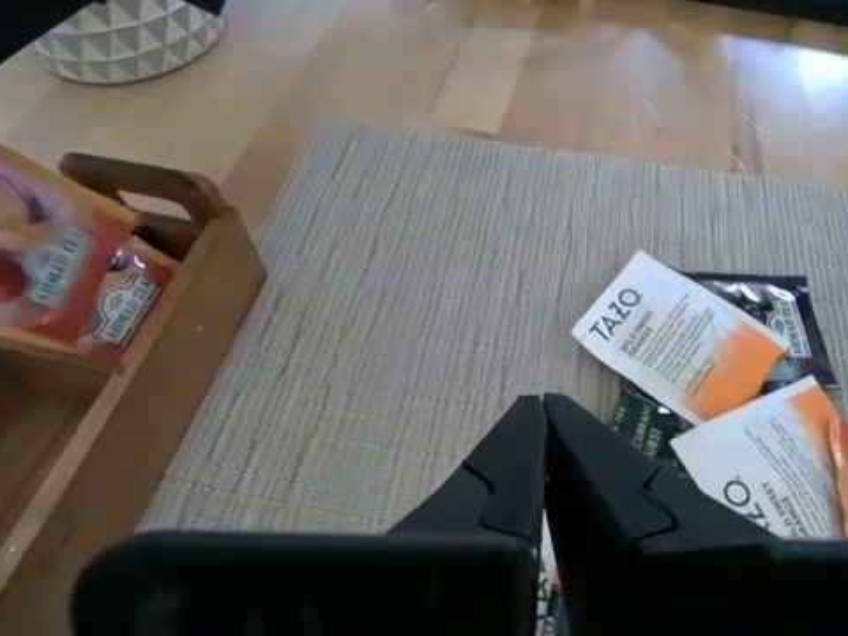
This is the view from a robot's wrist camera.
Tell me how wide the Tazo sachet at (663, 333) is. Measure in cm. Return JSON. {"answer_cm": 8.1}
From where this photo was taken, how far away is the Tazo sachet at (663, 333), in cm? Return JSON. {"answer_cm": 27.2}
